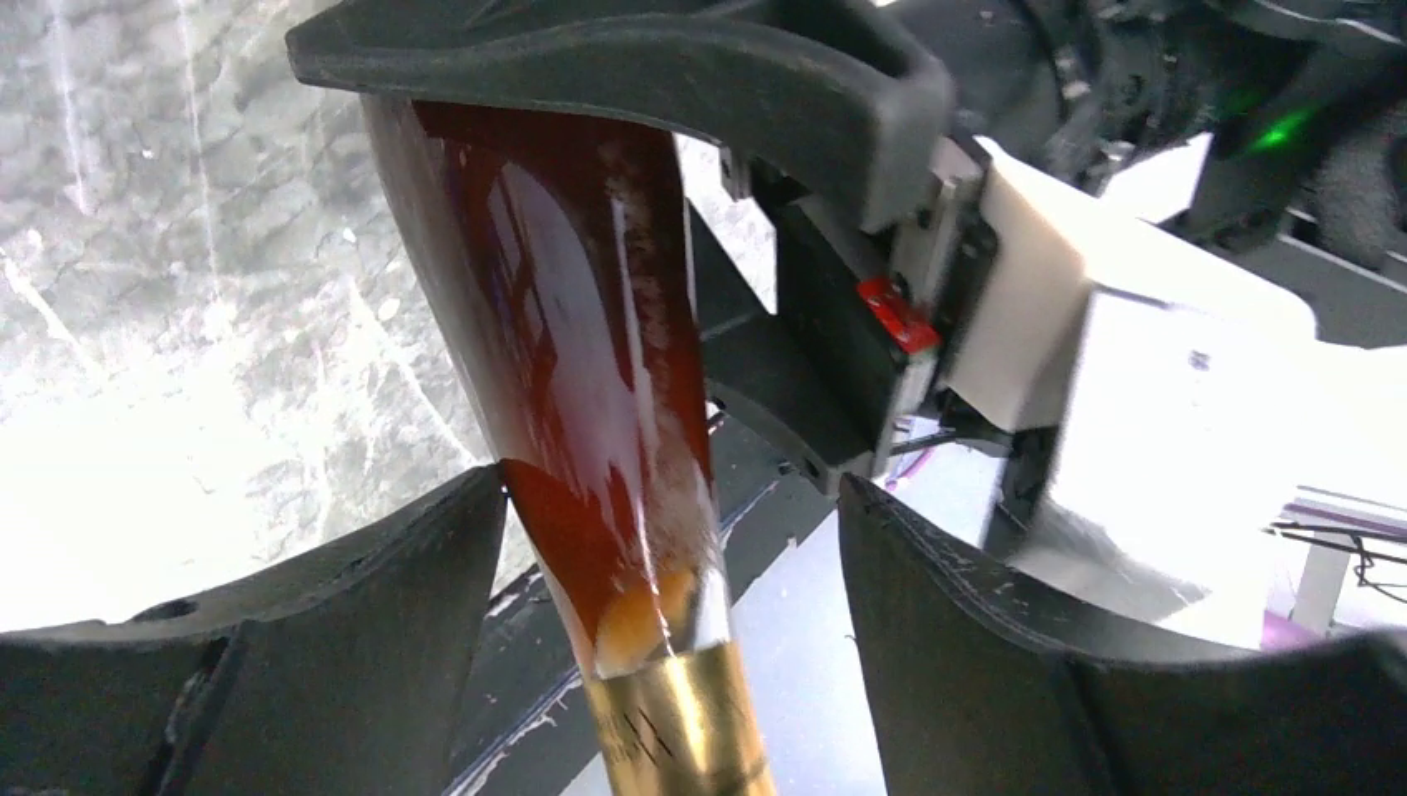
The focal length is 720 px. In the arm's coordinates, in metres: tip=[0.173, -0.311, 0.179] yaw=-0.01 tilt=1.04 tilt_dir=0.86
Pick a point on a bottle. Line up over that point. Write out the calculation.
Bottle: pixel (535, 198)
Where the gripper would land: (672, 486)
Gap right in the picture ≈ -0.023 m
Gap up in the picture ≈ 0.058 m
Picture right, in the arm's axes = (cos(yaw), sin(yaw)) = (cos(-0.01), sin(-0.01)) = (1.000, -0.010)
Picture up, in the arm's axes = (-sin(yaw), cos(yaw)) = (0.010, 1.000)
Move = gap right × picture right + gap up × picture up = -0.023 × (1.000, -0.010) + 0.058 × (0.010, 1.000) = (-0.022, 0.058) m
New position = tip + move = (0.173, -0.311) + (-0.022, 0.058) = (0.151, -0.253) m
Length of the move = √((-0.022)² + 0.058²) = 0.062 m
Lined up already (within 0.02 m)? 0.062 ≥ 0.02, so no
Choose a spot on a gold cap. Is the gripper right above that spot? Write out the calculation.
Gold cap: pixel (676, 722)
Where the gripper would land: (672, 486)
Gap right in the picture ≈ -0.017 m
Gap up in the picture ≈ -0.037 m
Picture right, in the arm's axes = (cos(yaw), sin(yaw)) = (cos(-0.01), sin(-0.01)) = (1.000, -0.010)
Picture up, in the arm's axes = (-sin(yaw), cos(yaw)) = (0.010, 1.000)
Move = gap right × picture right + gap up × picture up = -0.017 × (1.000, -0.010) + (-0.037) × (0.010, 1.000) = (-0.017, -0.037) m
New position = tip + move = (0.173, -0.311) + (-0.017, -0.037) = (0.156, -0.348) m
Length of the move = √((-0.017)² + (-0.037)²) = 0.041 m
Lined up (within 0.02 m)? 0.041 ≥ 0.02, so no
